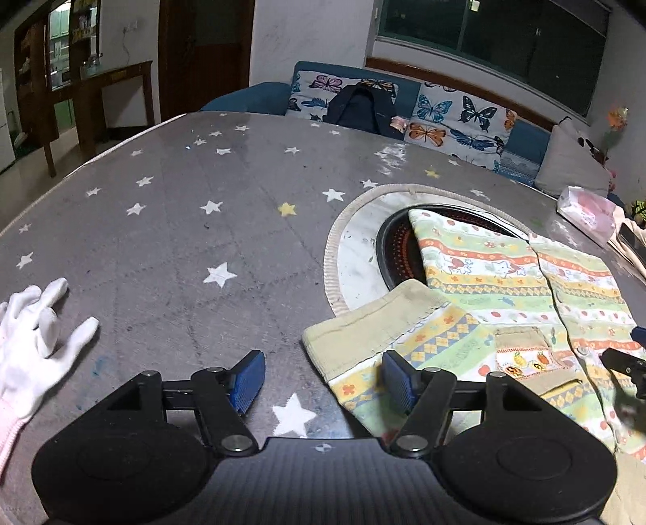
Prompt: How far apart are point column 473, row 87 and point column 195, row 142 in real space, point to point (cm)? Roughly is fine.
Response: 200 cm

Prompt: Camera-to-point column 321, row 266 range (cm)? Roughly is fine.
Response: 23 cm

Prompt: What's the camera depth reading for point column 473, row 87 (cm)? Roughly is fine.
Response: 154 cm

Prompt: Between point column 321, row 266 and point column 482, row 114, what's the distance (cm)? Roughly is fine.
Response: 172 cm

